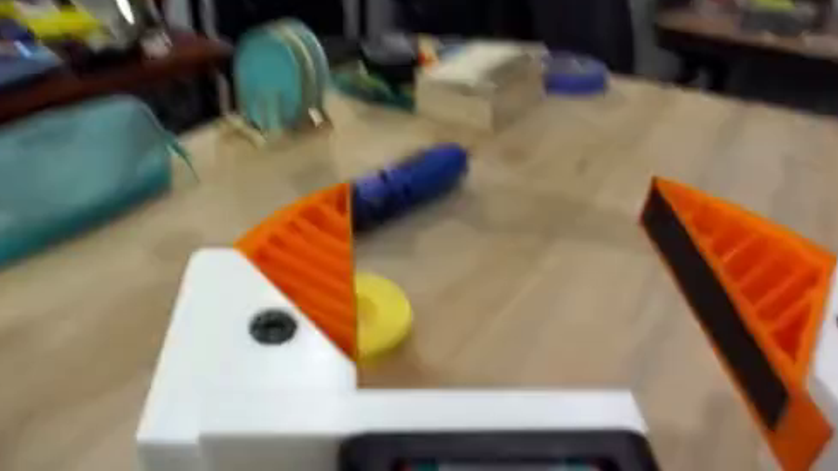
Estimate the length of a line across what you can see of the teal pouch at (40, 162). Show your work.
True size: about 11.2 cm
Endpoints: (22, 120), (71, 234)
Apparent size = sqrt((71 - 22)^2 + (234 - 120)^2) = 124 px
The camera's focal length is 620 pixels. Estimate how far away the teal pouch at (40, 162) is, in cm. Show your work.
Distance = focal length * true size / apparent size = 620 * 11.2 / 124 = 56.0 cm
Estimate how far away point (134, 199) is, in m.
0.630
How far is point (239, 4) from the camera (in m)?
2.635
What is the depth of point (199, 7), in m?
2.737
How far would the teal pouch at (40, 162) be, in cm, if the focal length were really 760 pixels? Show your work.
Distance = focal length * true size / apparent size = 760 * 11.2 / 124 = 68.6 cm
